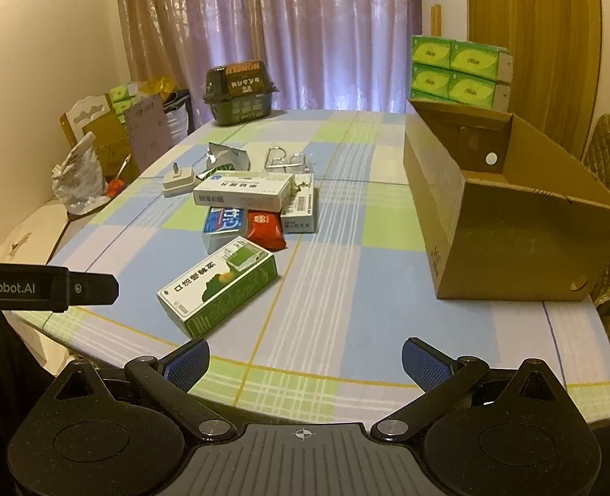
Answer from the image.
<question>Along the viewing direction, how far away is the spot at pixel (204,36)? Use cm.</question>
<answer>about 139.9cm</answer>
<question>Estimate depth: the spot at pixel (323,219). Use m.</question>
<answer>about 0.409m</answer>
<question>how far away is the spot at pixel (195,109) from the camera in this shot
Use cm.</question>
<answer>about 169.3cm</answer>
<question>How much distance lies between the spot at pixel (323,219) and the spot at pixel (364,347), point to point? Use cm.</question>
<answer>about 20.2cm</answer>
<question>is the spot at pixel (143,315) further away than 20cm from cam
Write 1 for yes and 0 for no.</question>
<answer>1</answer>
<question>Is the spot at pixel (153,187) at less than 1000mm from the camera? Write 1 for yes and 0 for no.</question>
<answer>1</answer>
